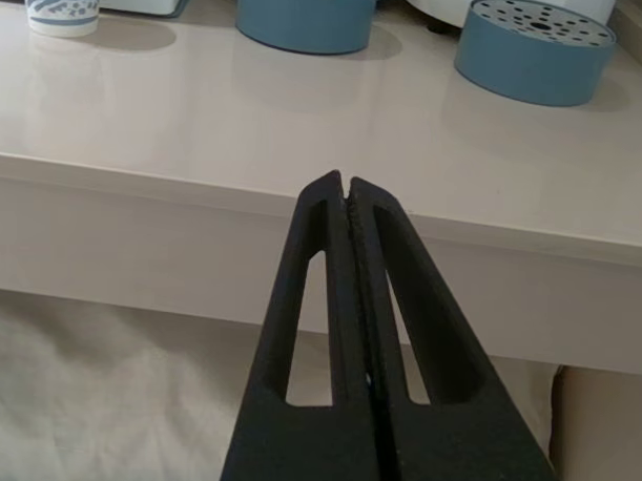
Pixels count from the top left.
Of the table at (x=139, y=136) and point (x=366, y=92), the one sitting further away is point (x=366, y=92).
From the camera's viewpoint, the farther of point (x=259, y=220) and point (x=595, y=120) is point (x=595, y=120).
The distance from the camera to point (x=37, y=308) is 0.69 m.
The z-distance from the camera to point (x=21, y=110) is 0.41 m.
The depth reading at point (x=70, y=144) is 0.39 m.
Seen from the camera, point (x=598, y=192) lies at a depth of 0.44 m.
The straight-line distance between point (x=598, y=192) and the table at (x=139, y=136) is 0.29 m.
